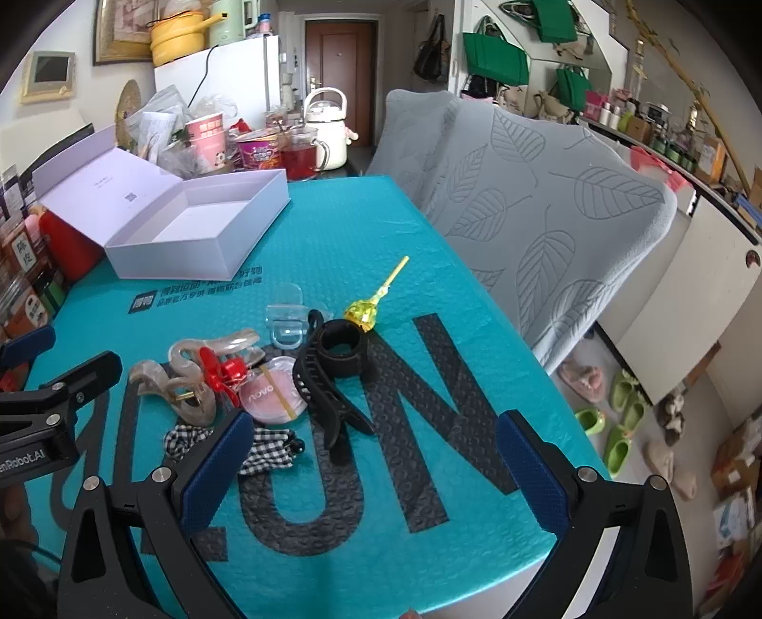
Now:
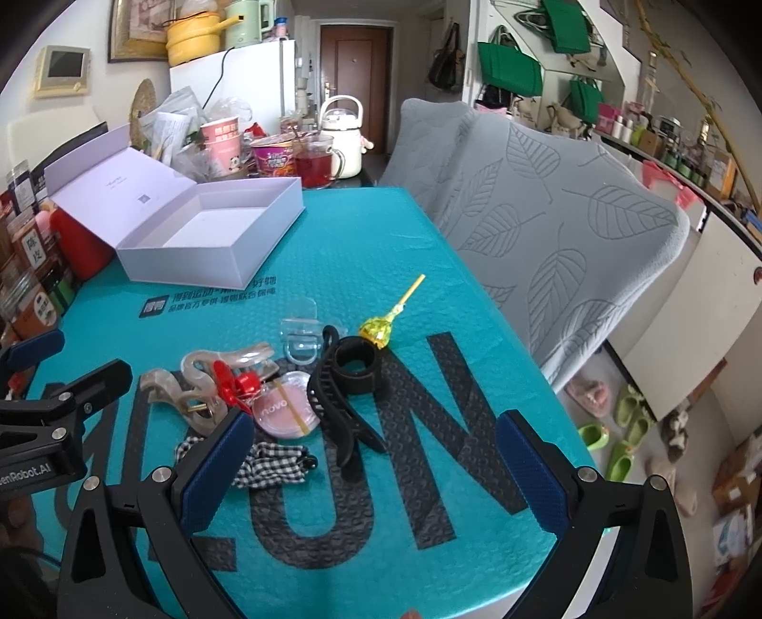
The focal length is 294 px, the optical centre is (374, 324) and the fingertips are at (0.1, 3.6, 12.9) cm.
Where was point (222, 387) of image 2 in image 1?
[209, 374]
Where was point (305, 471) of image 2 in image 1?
[293, 455]
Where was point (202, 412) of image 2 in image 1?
[189, 400]
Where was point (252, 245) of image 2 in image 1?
[237, 237]
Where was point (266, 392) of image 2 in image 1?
[252, 377]
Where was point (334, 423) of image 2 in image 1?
[320, 405]
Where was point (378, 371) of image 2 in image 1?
[364, 353]
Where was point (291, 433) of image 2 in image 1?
[278, 417]
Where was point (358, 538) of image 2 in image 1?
[348, 523]
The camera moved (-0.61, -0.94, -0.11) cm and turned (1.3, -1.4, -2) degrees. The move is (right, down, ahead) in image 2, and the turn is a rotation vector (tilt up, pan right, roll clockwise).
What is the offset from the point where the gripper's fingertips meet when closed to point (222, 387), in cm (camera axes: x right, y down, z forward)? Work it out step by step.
Match in image 1: (209, 374)
Lens distortion: too large to triangulate
Estimated depth: about 18.4 cm
Right of the camera: about -10.7 cm
Down from the camera: about 4.4 cm
Offset = (right, down, depth) - fingertips = (-10.7, 4.4, 18.4) - (0.1, 3.6, 12.9) = (-10.8, 0.8, 5.5) cm
Would closing now pinch that exact spot? no
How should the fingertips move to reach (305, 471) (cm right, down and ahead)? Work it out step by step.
Match in image 1: (293, 455)
Lens distortion: too large to triangulate
Estimated depth: about 17.0 cm
Right of the camera: about -4.5 cm
Down from the camera: about 9.5 cm
Offset = (right, down, depth) - fingertips = (-4.5, 9.5, 17.0) - (0.1, 3.6, 12.9) = (-4.6, 5.9, 4.1) cm
Would closing now pinch that exact spot? no
